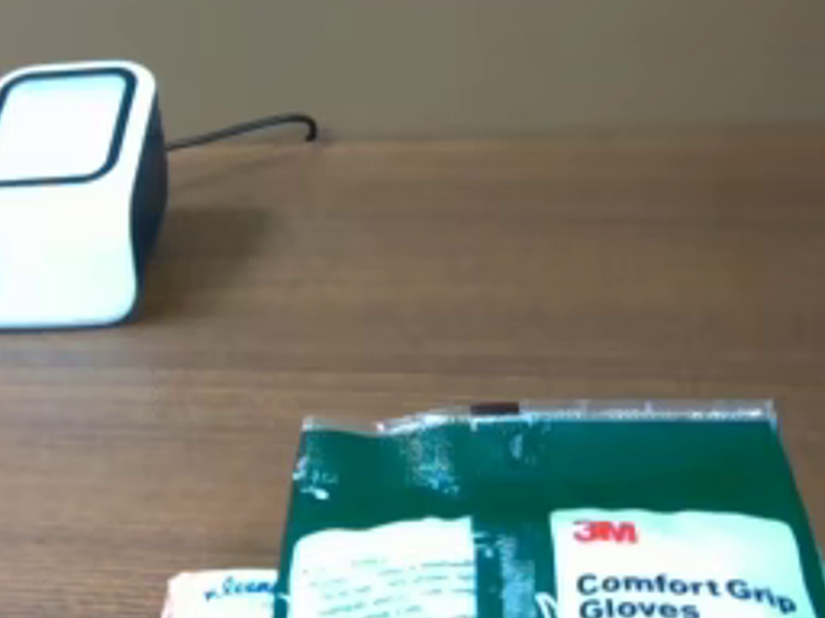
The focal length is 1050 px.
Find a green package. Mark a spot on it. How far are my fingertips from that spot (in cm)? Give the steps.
Where the fingertips would meet: at (339, 554), depth ≈ 9.5 cm
Green package: at (555, 597), depth ≈ 24.7 cm
Ahead = object depth - fingertip depth = 24.7 - 9.5 = 15.2 cm
Right of the fingertips ≈ 5.1 cm
Down from the fingertips ≈ 6.6 cm
Distance = √(ahead² + right² + down²) = √(15.2² + 5.1² + 6.6²) = 17.3 cm
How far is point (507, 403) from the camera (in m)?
0.393
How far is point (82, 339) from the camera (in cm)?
46.6
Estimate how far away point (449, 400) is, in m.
0.404
